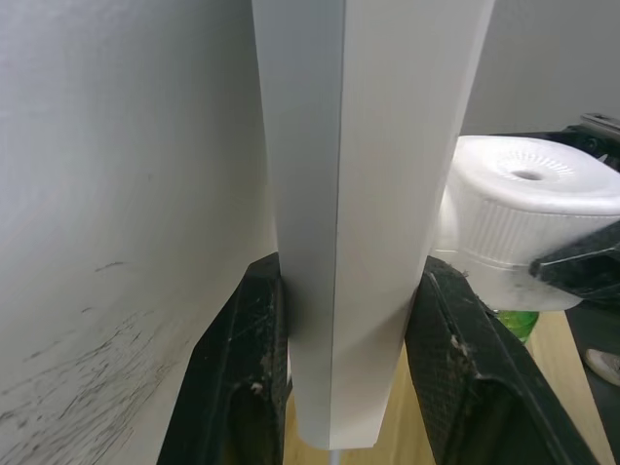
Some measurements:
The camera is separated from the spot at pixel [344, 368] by 91 mm.
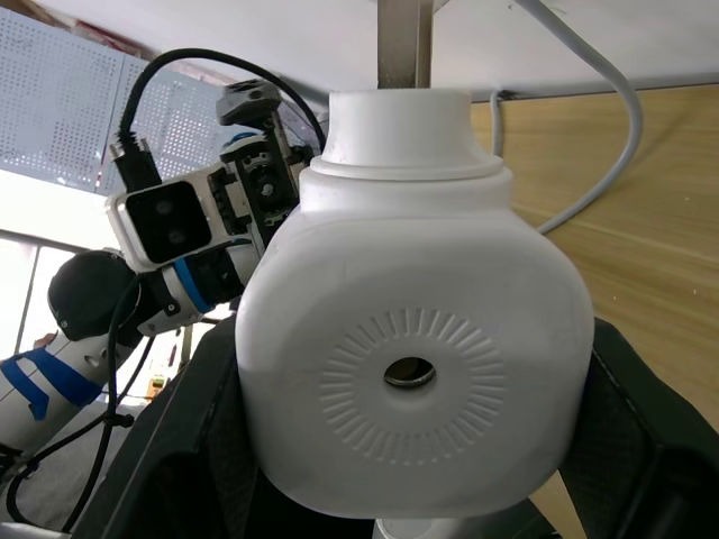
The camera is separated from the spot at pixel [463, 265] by 64 mm.
